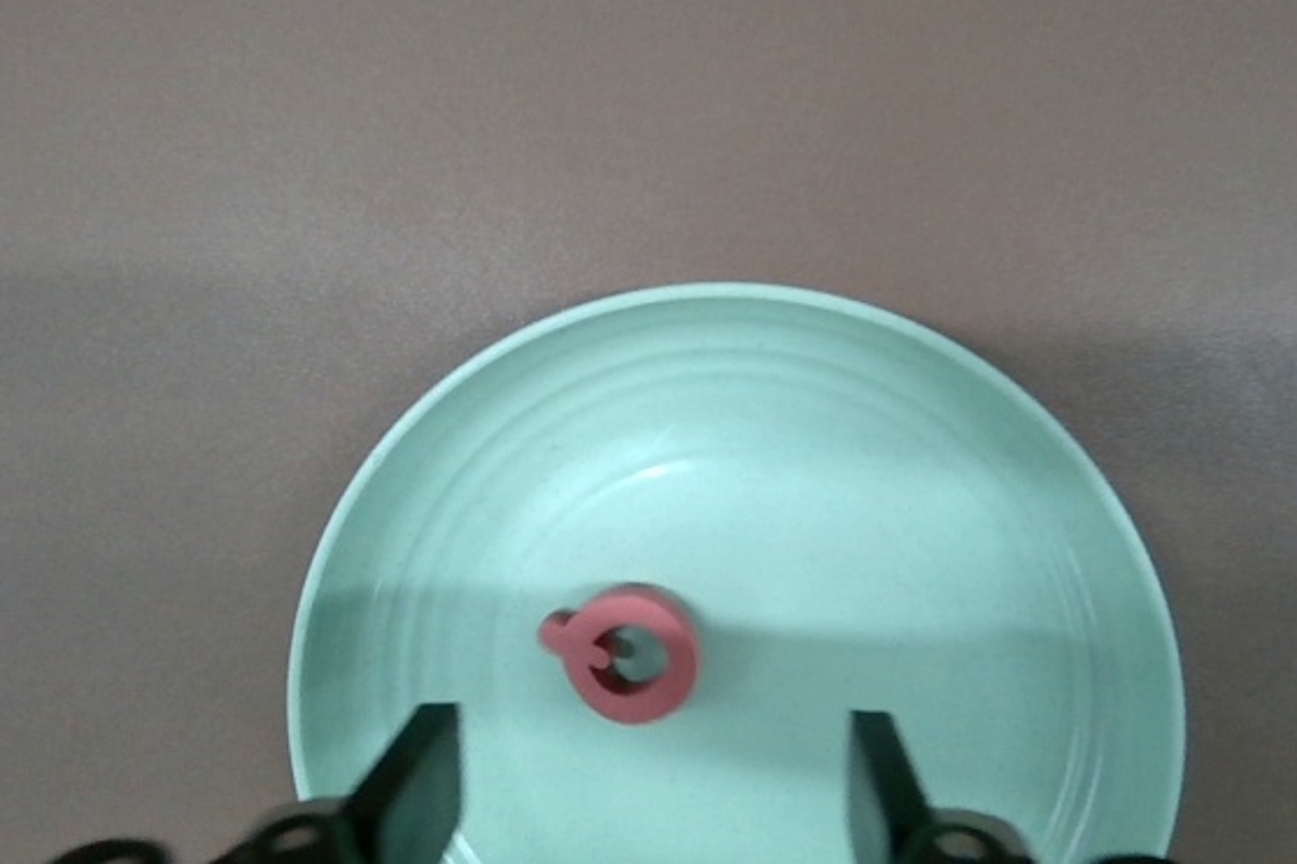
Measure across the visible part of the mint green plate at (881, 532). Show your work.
Real size ~ 19.2 cm
Opposite edges: (296, 632), (1170, 632)
Apparent size = 1170 - 296 = 874 px
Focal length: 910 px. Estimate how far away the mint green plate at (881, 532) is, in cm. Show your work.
Distance = focal length * real size / apparent size = 910 * 19.2 / 874 = 20.0 cm
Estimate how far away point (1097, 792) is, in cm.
20.5
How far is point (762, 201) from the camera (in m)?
0.22
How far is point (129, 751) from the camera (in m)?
0.24
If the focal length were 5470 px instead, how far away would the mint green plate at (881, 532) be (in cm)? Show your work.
Distance = focal length * real size / apparent size = 5470 * 19.2 / 874 = 120.2 cm
